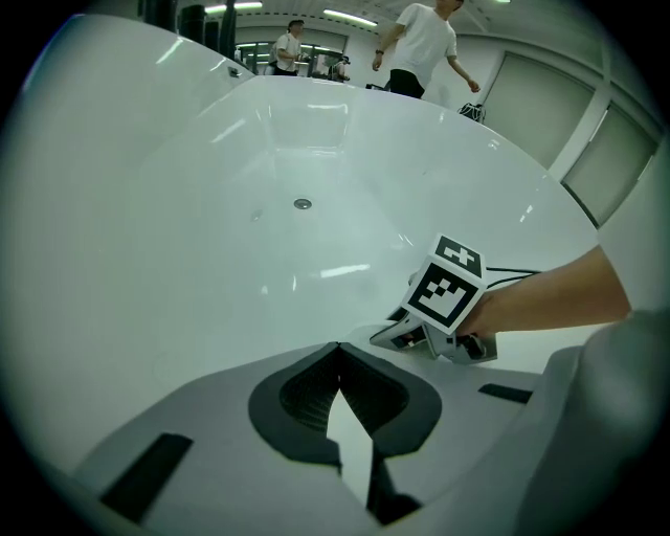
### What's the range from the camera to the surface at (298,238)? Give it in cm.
47.0 centimeters

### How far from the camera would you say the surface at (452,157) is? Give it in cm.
36.1 centimeters

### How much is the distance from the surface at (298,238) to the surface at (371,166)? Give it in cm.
54.0 centimeters

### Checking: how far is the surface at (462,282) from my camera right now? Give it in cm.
13.1 centimeters

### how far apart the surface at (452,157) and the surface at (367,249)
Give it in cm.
40.3 centimeters

